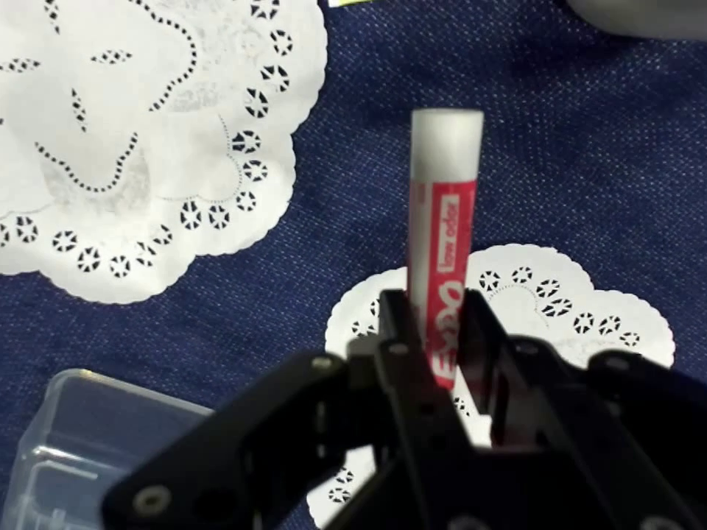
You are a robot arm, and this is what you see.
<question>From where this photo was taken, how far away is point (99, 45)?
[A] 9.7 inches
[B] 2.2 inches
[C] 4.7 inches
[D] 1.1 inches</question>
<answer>[A] 9.7 inches</answer>
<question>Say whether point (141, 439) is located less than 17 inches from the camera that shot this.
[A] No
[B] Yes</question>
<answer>[B] Yes</answer>
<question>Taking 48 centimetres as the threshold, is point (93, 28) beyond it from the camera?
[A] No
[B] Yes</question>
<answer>[A] No</answer>
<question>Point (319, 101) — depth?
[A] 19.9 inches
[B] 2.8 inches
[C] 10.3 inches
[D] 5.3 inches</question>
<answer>[C] 10.3 inches</answer>
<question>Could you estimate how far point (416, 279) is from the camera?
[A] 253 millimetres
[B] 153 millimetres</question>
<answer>[B] 153 millimetres</answer>
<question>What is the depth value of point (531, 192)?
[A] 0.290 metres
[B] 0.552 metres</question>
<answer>[A] 0.290 metres</answer>
